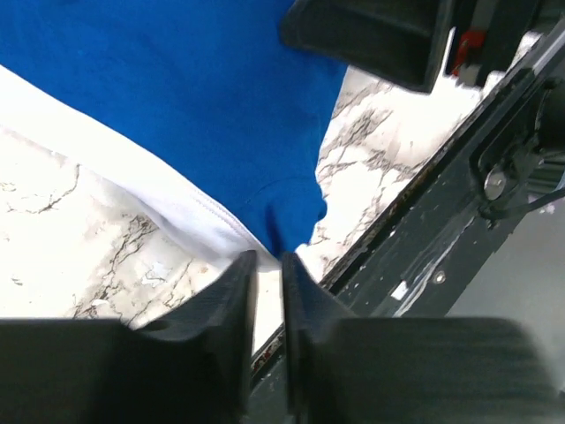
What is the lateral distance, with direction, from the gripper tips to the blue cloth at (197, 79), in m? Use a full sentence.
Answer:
The arm's lateral step to align the jaws with the blue cloth at (197, 79) is 0.034 metres to the left.
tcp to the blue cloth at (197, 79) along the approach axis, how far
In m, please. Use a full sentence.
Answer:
Looking down the gripper's axis, the fingertips are behind the blue cloth at (197, 79) by 0.069 metres.
